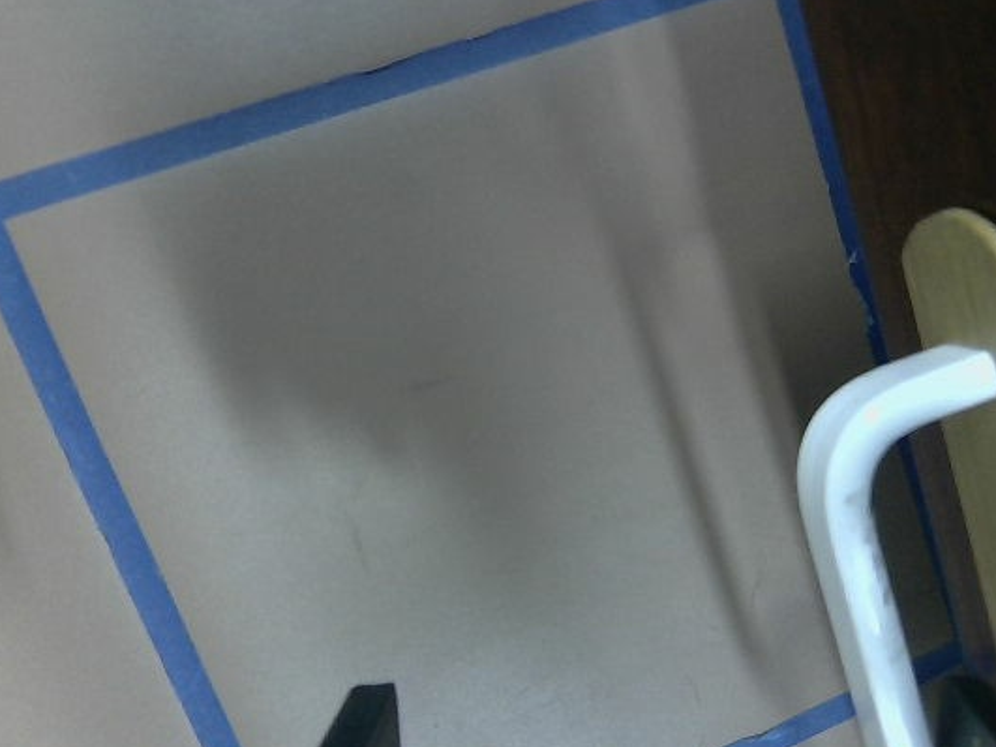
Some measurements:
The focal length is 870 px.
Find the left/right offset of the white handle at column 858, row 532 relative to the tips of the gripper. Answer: 39 millimetres right
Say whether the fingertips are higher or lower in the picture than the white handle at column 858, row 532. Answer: lower
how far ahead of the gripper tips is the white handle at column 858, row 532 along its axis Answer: 11 millimetres
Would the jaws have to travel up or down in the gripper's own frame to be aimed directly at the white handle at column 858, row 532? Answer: up
